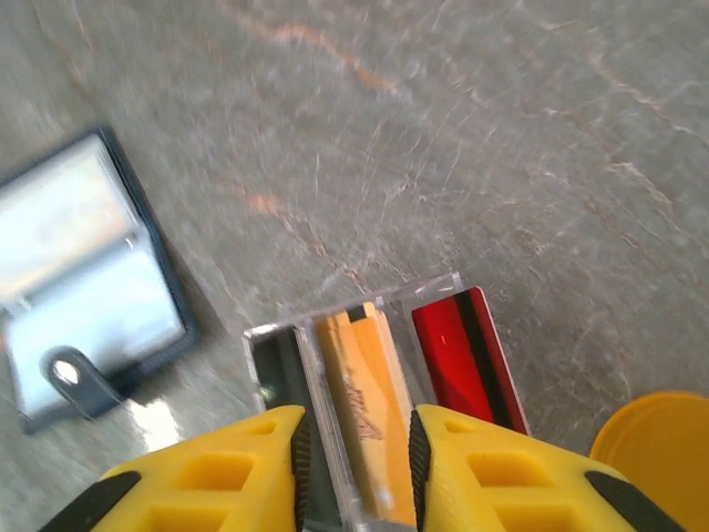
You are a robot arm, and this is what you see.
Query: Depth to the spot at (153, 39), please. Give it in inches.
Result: 11.1 in.
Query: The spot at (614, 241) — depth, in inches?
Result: 9.2 in.
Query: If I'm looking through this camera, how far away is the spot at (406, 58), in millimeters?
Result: 263 mm.
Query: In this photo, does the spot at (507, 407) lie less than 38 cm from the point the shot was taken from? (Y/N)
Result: Y.
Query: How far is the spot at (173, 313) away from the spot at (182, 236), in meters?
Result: 0.049 m.
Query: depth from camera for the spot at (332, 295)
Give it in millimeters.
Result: 244 mm.
